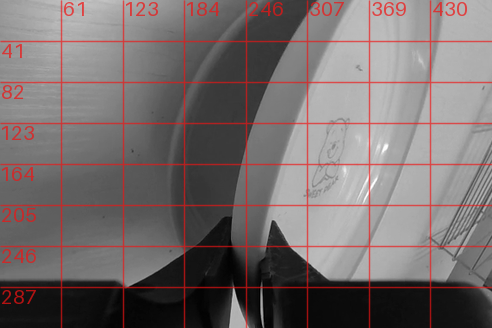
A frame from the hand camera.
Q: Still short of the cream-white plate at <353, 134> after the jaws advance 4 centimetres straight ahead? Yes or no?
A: yes
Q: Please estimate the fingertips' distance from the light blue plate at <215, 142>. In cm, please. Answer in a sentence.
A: The Euclidean distance from the gripper fingertips to the light blue plate at <215, 142> is 6.0 centimetres.
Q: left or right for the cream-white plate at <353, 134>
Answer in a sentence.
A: The cream-white plate at <353, 134> is positioned to the gripper's right.
